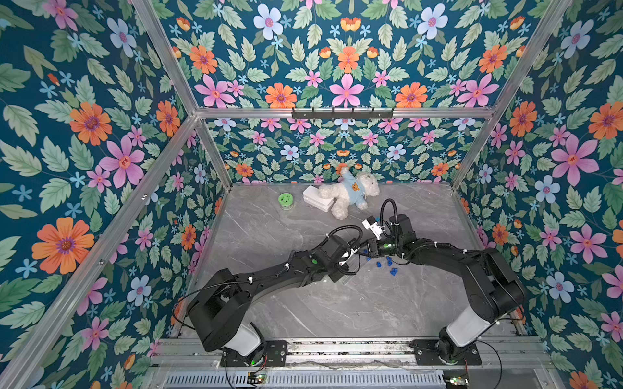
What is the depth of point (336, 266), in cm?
72.7
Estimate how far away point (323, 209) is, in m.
1.105
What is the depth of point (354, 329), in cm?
80.5
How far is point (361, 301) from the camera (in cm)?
86.1
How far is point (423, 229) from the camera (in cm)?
105.7
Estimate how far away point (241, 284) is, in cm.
46.4
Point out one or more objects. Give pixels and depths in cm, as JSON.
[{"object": "green lidded small jar", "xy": [286, 199], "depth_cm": 109.8}, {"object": "white teddy bear blue hoodie", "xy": [350, 189], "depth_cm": 109.3}, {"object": "aluminium base rail", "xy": [169, 352], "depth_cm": 76.9}, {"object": "white box", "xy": [312, 196], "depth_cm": 111.7}]
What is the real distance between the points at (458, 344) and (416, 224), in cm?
53.4
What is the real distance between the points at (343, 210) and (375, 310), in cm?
41.3
